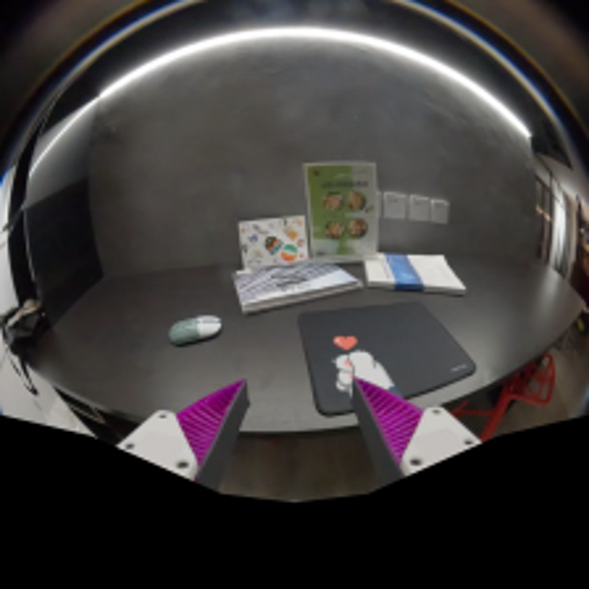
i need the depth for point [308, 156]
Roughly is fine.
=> Approx. 63 cm
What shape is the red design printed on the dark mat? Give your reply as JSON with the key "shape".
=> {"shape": "heart"}
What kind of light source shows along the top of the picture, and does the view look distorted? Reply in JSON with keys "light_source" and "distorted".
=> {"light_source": "long bright white strip light", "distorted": true}
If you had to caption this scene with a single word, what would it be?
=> Desktop
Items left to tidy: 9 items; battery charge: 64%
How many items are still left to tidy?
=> There are 9 items left to tidy.
